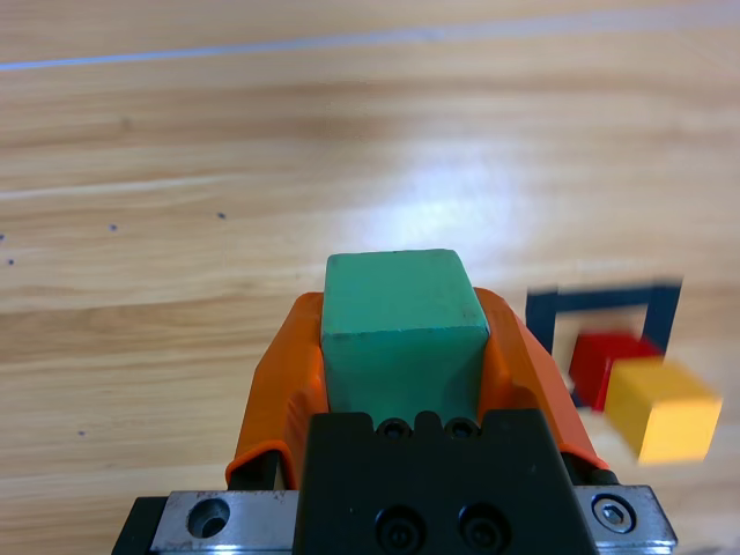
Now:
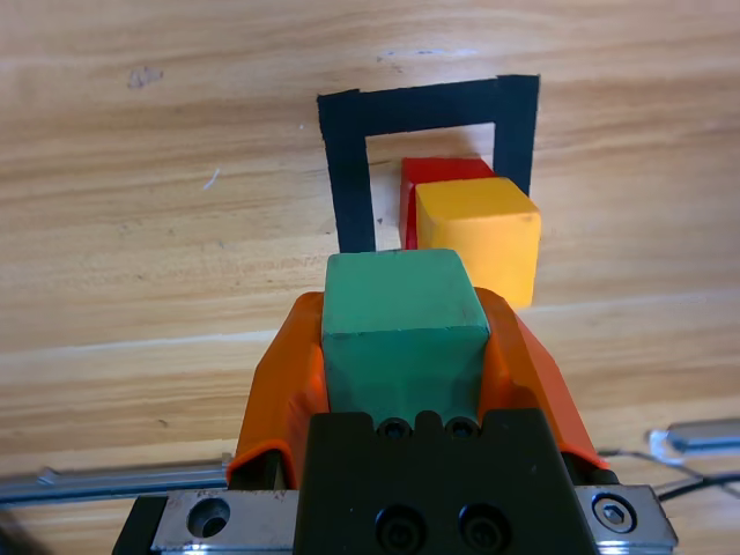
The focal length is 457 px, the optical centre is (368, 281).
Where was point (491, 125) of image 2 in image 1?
[645, 308]
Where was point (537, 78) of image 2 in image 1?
[680, 280]
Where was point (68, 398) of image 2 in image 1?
hidden
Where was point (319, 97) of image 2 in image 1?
[529, 290]
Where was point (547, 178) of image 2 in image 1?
[680, 342]
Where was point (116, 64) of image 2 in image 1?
hidden
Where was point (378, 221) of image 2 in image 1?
hidden
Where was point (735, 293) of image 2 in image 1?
out of view
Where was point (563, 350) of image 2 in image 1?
[680, 464]
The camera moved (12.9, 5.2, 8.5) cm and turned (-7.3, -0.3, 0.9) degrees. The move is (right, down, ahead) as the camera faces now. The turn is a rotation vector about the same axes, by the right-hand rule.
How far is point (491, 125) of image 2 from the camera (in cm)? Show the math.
In image 1: (645, 308)
Lens distortion: small
With the camera's turn undone = (645, 308) rotated by (7.3, 0.3, -0.9) degrees = (649, 245)
Parallax in x = 649 − 491 = 158 px
Pixels from centre = 649 − 368 = 281 px
Depth = (focal length × move right − pixels from centre × move ahead) / parallax = (457 × 12.9 − 281 × 8.5) / 158 = (5895.3 − 2388.5) / 158 = 3506.8 / 158 = 22.2 cm
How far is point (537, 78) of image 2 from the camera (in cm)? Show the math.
In image 1: (680, 280)
Lens distortion: small
With the camera's turn undone = (680, 280) rotated by (7.3, 0.3, -0.9) degrees = (686, 216)
Parallax in x = 686 − 537 = 149 px
Pixels from centre = 686 − 368 = 318 px
Depth = (focal length × move right − pixels from centre × move ahead) / parallax = (457 × 12.9 − 318 × 8.5) / 149 = (5895.3 − 2703) / 149 = 3192.3 / 149 = 21.4 cm
